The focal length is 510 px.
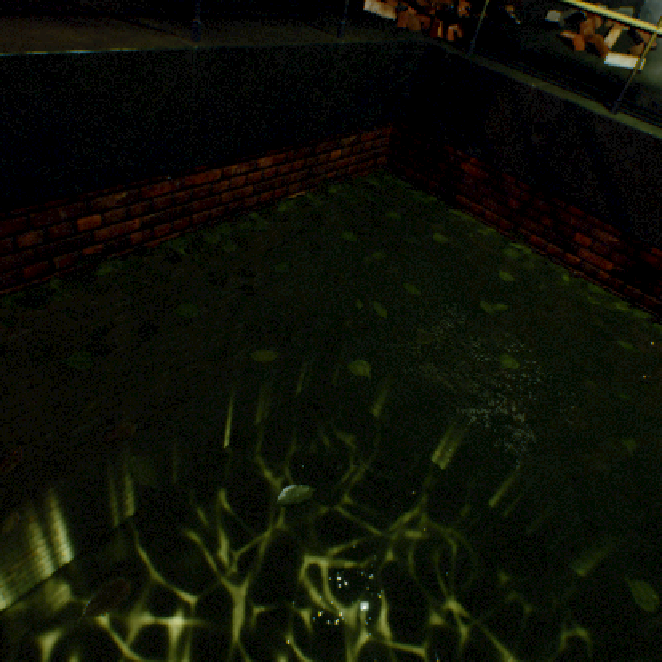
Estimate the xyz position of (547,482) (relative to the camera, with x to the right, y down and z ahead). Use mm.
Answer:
(2281, 1586, 5340)

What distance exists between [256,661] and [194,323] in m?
3.43

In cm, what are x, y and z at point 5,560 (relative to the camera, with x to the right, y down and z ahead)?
(-247, 174, 403)

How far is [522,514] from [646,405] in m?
2.09

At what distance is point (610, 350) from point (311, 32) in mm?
3494

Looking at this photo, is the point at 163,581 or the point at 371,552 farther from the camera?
the point at 371,552

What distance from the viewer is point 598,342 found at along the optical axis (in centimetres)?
437

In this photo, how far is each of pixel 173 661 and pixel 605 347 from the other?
15.7 ft

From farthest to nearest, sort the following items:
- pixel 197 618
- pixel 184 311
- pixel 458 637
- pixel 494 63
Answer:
pixel 458 637
pixel 197 618
pixel 494 63
pixel 184 311

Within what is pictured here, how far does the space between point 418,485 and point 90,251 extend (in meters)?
4.75

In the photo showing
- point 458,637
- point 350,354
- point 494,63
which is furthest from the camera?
point 350,354

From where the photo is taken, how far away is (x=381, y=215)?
5.29 meters

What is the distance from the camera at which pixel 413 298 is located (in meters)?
5.48

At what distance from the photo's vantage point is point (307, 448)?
21.5 ft

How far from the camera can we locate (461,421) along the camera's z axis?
227 inches

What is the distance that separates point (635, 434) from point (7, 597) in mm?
5498

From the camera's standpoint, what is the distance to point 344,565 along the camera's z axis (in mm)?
5892

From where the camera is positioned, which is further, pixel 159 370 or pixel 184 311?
pixel 159 370

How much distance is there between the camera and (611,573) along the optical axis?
530 cm

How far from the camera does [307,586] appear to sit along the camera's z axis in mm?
5686

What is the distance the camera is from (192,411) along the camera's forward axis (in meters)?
4.91

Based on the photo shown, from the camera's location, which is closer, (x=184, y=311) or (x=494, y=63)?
(x=184, y=311)

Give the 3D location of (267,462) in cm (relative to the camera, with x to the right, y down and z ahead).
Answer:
(-75, 157, 618)
